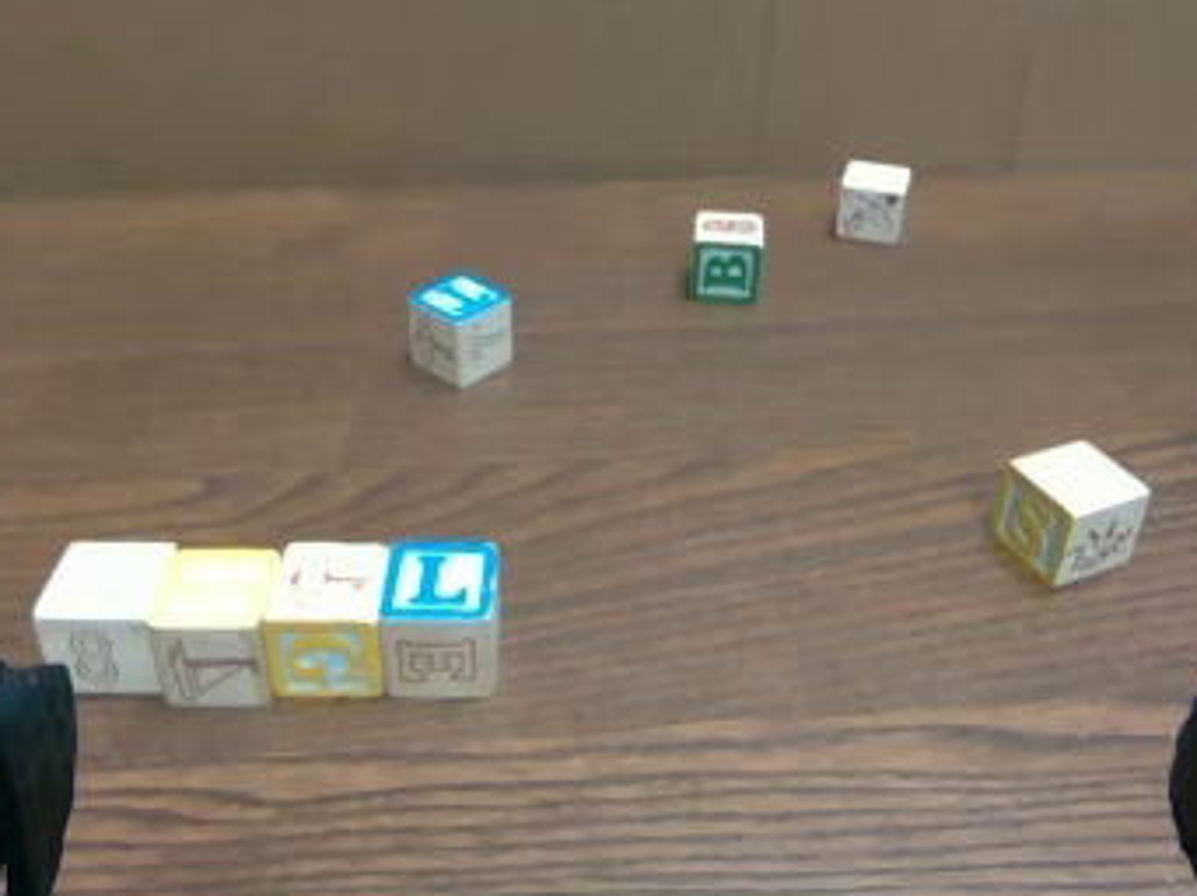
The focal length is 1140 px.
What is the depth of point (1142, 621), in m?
0.335
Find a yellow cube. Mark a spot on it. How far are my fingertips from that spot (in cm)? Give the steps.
Where the fingertips would meet: pixel (567, 725), depth ≈ 9.5 cm
Yellow cube: pixel (320, 617), depth ≈ 29.4 cm
Forward = object depth - fingertip depth = 29.4 - 9.5 = 19.9 cm
Right of the fingertips ≈ -6.6 cm
Down from the fingertips ≈ 4.2 cm
Total distance = √(forward² + right² + down²) = √(19.9² + (-6.6)² + 4.2²) = 21.4 cm
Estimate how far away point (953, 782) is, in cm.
28.6
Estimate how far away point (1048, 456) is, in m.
0.354
